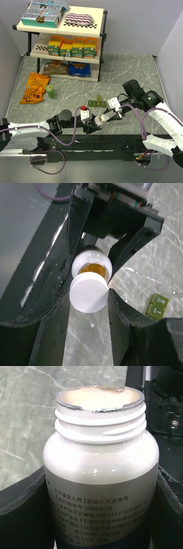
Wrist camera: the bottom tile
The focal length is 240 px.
greater camera distance (the surface at (162, 545), the surface at (52, 401)):
surface at (52, 401)
distance between the surface at (173, 521) and the bottle located at (101, 472) (cm):
2.9
the surface at (50, 517) camera range (cm):
11.9
the surface at (58, 528) range from camera (cm):
11.0
camera-to-bottle located at (101, 472) distance (cm):
8.6
dist the surface at (52, 401) to the surface at (58, 528) (cm):
30.4
foreground pick, the surface at (173, 521) vs the surface at (157, 486):
surface at (173, 521)
range to the surface at (44, 433) (cm):
35.5
